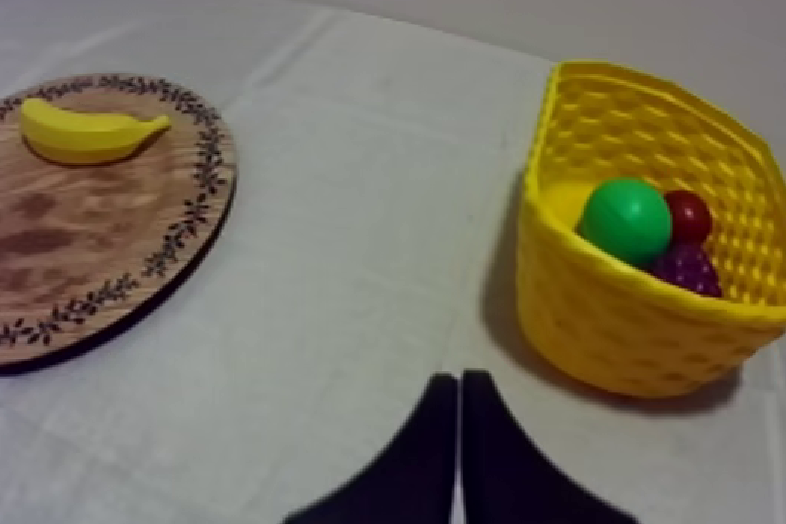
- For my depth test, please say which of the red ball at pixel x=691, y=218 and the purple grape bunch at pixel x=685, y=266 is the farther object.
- the red ball
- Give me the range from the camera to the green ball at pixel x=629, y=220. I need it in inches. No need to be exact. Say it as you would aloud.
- fourteen inches
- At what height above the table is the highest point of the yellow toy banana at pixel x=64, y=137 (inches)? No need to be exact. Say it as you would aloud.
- one inch
